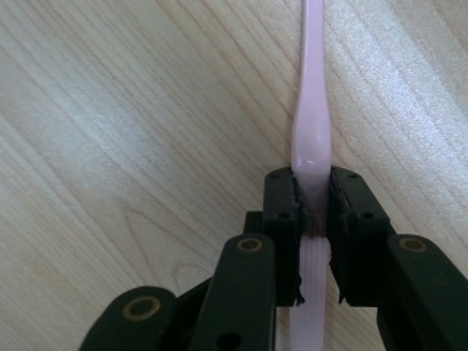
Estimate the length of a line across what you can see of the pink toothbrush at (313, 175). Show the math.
Physical span ≈ 1.0 cm
Endpoints: (292, 175), (329, 175)
Span in the image = 329 − 292 = 37 px
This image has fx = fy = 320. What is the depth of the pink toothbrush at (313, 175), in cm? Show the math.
Depth = focal length × physical span ÷ span in the image = 320 × 1.0 ÷ 37 = 8.6 cm
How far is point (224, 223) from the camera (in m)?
0.12
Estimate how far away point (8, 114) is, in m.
0.11
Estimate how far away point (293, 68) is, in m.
0.10
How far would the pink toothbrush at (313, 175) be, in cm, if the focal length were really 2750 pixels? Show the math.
Depth = focal length × physical span ÷ span in the image = 2750 × 1.0 ÷ 37 = 74.3 cm
